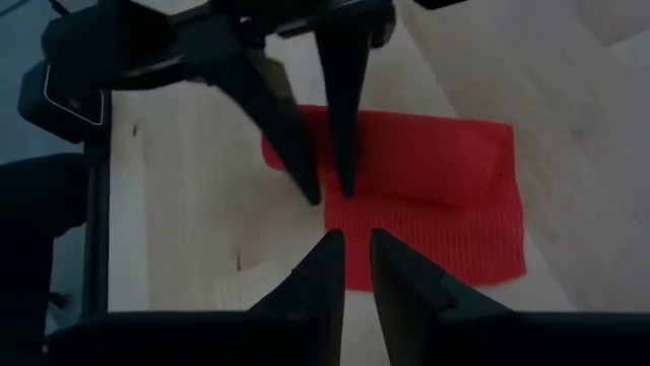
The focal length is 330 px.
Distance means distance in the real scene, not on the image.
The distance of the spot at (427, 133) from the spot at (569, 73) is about 10 cm.
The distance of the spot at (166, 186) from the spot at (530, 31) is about 26 cm.
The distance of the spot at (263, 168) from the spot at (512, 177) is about 15 cm.
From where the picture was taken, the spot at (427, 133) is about 16 cm away.
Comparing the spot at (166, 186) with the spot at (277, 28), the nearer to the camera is the spot at (277, 28).
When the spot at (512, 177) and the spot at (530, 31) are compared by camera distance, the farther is the spot at (530, 31).
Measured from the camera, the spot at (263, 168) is 22 cm away.
